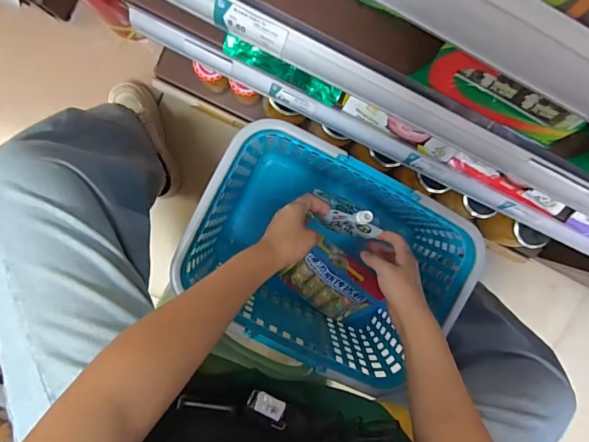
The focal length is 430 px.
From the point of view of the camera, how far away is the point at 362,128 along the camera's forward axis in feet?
2.039

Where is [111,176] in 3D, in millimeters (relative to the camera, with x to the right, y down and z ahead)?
(-237, -57, 549)

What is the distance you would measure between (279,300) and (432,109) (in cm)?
43.3

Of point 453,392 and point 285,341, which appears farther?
point 285,341

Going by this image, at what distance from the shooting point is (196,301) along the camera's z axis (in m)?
0.382

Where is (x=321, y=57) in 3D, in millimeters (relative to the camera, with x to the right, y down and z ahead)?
(25, -154, 401)

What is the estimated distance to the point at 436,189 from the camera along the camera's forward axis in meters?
0.802

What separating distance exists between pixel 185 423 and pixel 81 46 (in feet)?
3.006

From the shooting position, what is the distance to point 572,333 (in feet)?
4.127

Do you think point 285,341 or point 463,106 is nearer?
point 463,106

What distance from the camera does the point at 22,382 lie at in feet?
1.445

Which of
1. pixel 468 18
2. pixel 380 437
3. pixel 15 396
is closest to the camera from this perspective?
pixel 468 18

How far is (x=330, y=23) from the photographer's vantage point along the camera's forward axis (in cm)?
38.5

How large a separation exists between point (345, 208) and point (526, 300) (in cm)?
69.9

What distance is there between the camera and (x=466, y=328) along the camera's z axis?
2.177 ft

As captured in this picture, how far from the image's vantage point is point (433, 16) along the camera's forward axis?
0.213 metres

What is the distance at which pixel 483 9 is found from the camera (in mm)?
200

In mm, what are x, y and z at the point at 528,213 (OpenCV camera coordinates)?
(358, -11, 650)

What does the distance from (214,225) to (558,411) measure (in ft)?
1.819

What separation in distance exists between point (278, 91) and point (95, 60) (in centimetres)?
63.5

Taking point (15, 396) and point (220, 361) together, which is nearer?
point (15, 396)

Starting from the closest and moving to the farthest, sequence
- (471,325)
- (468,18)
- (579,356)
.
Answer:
(468,18) < (471,325) < (579,356)

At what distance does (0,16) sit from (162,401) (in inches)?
36.89
